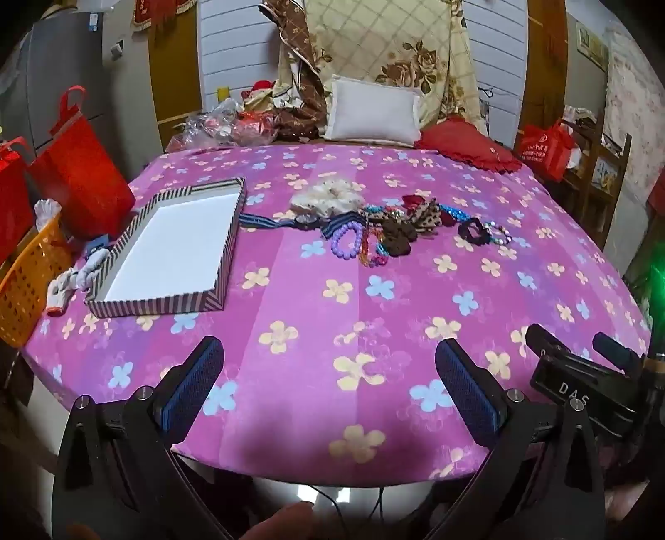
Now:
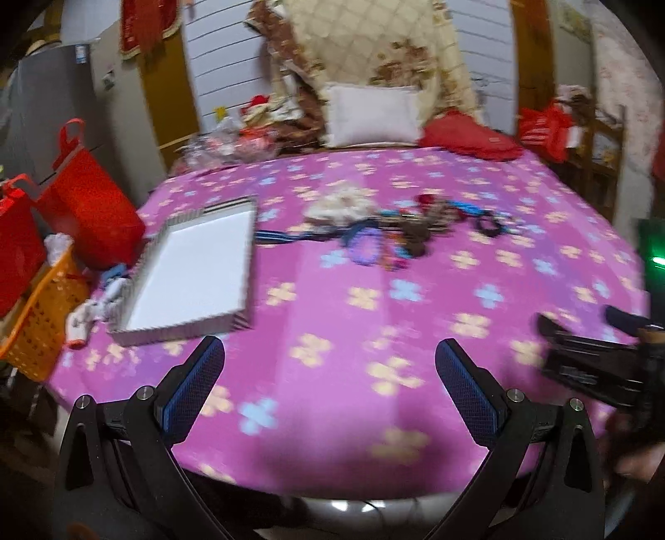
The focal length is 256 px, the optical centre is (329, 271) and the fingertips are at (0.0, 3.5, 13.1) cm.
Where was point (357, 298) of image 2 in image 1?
[332, 290]
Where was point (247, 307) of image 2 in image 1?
[221, 288]
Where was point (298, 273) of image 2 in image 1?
[276, 259]
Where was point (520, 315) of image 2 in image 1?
[497, 326]
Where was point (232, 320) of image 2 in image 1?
[204, 300]
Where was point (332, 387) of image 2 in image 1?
[296, 376]
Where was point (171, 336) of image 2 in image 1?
[145, 310]
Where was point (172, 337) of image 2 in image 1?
[145, 312]
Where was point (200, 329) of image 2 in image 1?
[173, 306]
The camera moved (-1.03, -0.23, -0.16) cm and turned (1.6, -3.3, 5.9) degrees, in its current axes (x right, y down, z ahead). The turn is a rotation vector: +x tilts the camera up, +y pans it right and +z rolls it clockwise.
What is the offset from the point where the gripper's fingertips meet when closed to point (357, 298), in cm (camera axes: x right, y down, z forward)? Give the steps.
In image 1: (332, 290)
Lens distortion: small
Corrected for the turn = (332, 290) rotated by (-1.6, 3.3, -5.9) degrees = (349, 296)
Parallax in x = 349 − 357 = -8 px, too small to triangulate
Estimated depth ≈ 31.2 cm
Right of the camera = (x − centre x) × depth ÷ focal length = (357 − 329) × 31.2 ÷ 256 = 3.4 cm
Down from the camera = (y − centre y) × depth ÷ focal length = (298 − 271) × 31.2 ÷ 256 = 3.3 cm
From the fingertips = (right, down, depth) − fingertips = (3.4, 3.3, 31.2) − (0.0, 3.5, 13.1) = (3.4, -0.2, 18.1) cm
Between the fingers? no
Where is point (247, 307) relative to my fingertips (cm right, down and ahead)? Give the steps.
In image 1: (221, 288)
Lens distortion: small
Corrected for the turn = (221, 288) rotated by (-1.6, 3.3, -5.9) degrees = (240, 305)
Parallax in x = 240 − 247 = -7 px, too small to triangulate
Estimated depth ≈ 29.3 cm
Right of the camera ≈ -9.8 cm
Down from the camera ≈ 4.2 cm
From the fingertips = (right, down, depth) − fingertips = (-9.8, 4.2, 29.3) − (0.0, 3.5, 13.1) = (-9.8, 0.7, 16.2) cm
Between the fingers? no
